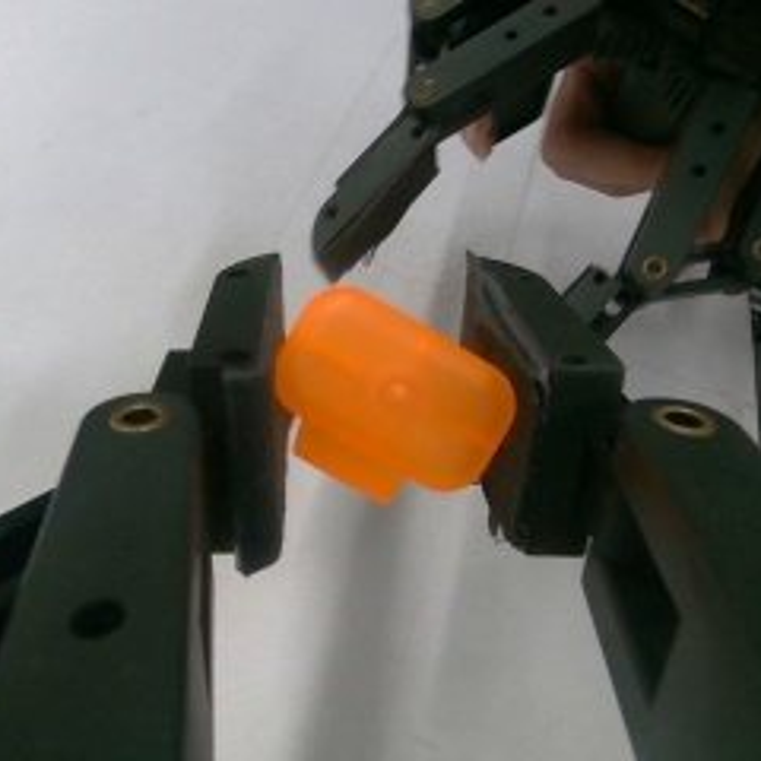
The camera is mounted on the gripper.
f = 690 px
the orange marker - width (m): 0.03
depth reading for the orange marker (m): 0.09
